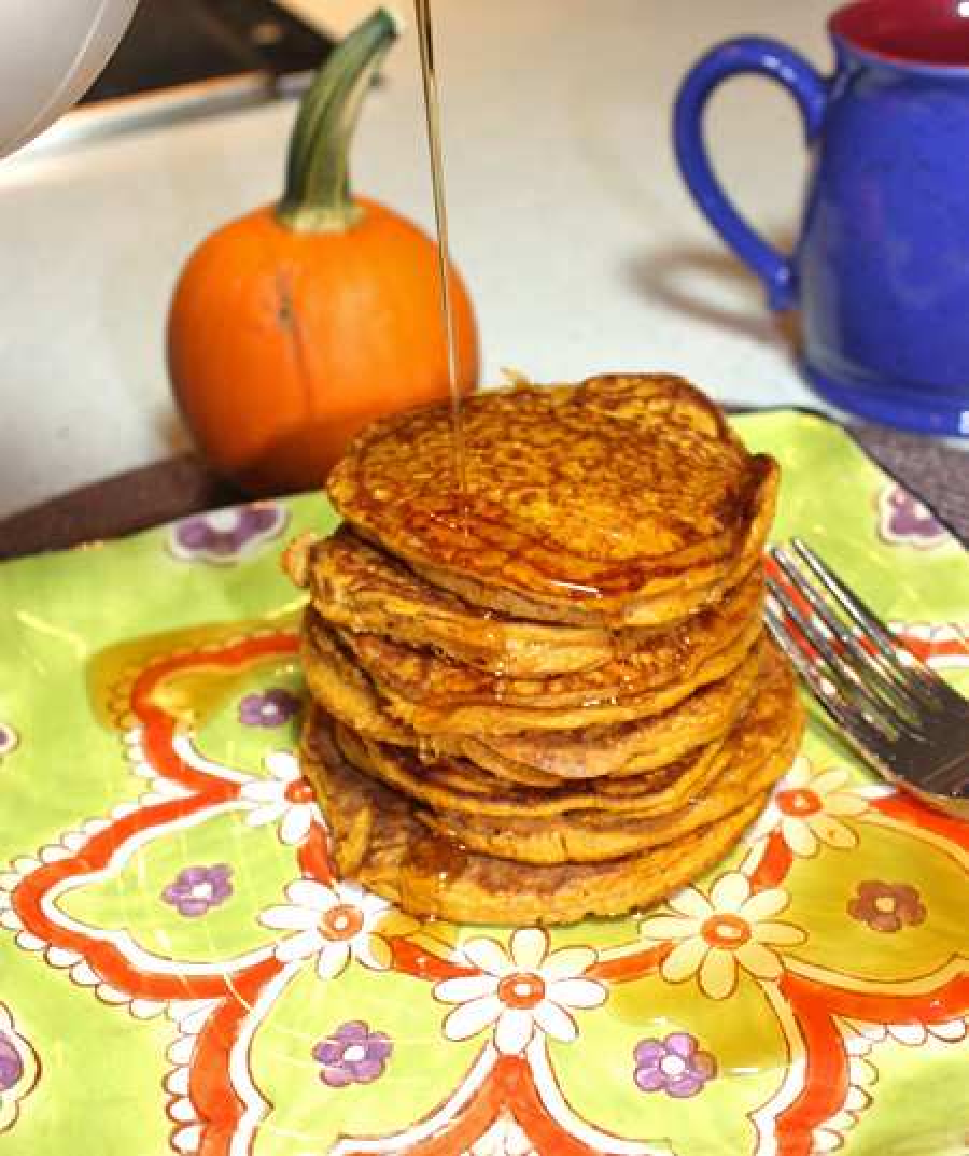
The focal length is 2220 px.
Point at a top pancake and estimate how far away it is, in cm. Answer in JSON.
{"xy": [565, 500], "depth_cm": 40.9}
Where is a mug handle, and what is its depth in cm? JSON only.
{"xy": [700, 164], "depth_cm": 63.1}
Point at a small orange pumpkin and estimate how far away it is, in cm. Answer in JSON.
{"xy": [311, 306], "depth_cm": 52.9}
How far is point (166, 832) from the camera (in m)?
0.438
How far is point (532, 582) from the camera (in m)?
0.391
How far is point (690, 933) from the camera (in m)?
0.415
